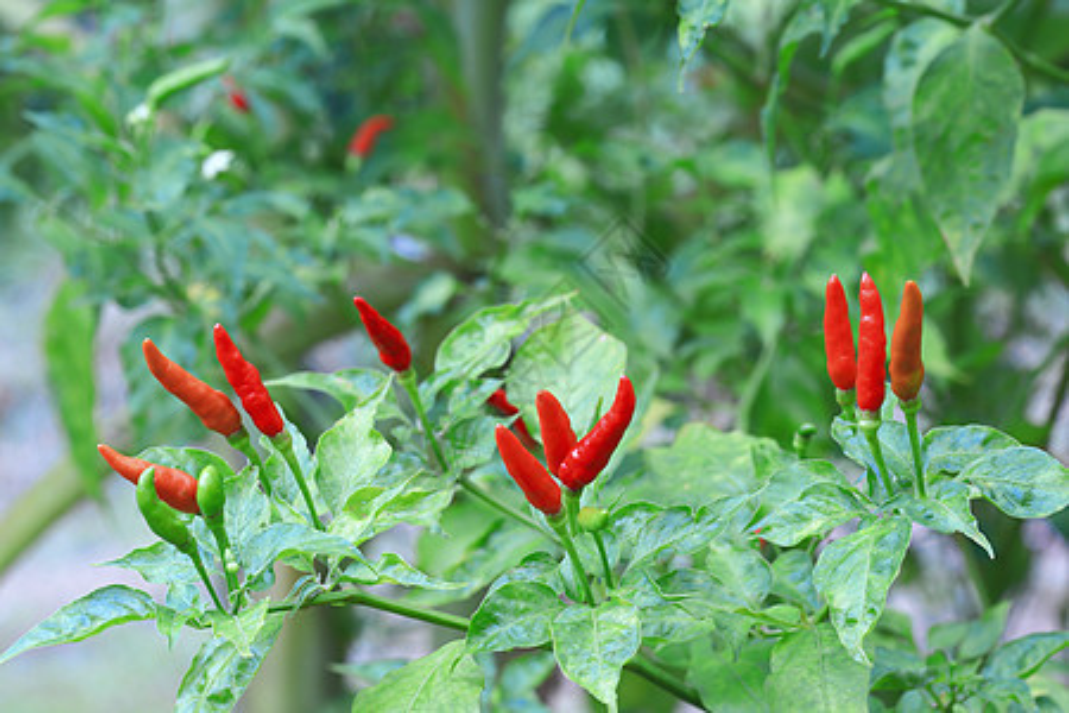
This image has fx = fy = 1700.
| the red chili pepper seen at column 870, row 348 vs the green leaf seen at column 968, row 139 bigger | The green leaf. |
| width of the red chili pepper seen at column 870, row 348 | 0.007m. |
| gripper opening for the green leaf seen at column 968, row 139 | 0.037m. |
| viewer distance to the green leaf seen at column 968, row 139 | 0.617m. |
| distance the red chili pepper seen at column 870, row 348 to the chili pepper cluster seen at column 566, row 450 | 0.086m. |
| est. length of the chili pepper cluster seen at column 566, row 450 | 0.038m. |
